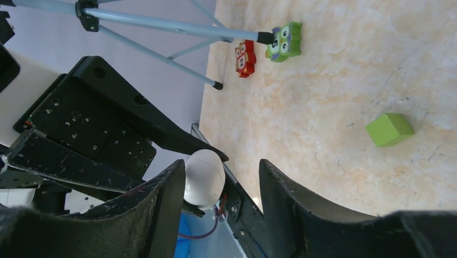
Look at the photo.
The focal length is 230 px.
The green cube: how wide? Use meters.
0.036 metres
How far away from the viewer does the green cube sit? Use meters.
0.218 metres
